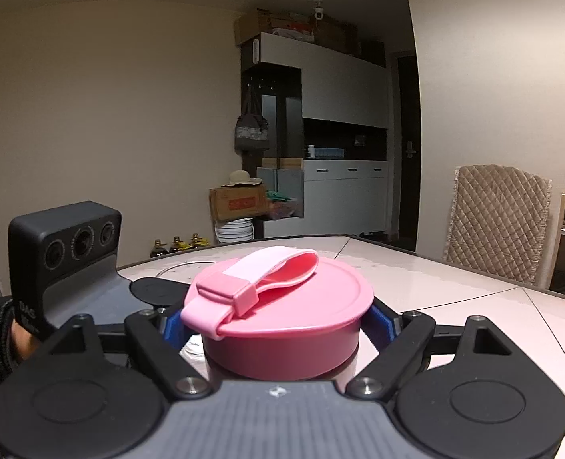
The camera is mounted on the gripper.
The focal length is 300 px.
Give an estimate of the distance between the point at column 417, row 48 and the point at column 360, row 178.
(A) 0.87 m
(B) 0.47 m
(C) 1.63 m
(C) 1.63 m
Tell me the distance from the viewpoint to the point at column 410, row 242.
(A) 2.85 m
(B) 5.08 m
(A) 2.85 m
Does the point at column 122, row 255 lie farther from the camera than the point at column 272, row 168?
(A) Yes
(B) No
(B) No
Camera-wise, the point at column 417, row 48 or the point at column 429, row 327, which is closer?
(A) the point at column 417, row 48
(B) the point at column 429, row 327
(B) the point at column 429, row 327
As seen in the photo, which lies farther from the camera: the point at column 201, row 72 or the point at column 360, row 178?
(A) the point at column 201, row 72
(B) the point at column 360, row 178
(B) the point at column 360, row 178
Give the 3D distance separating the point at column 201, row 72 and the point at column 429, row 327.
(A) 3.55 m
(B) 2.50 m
(B) 2.50 m
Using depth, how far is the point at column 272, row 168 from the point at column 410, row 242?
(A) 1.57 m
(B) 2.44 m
(A) 1.57 m
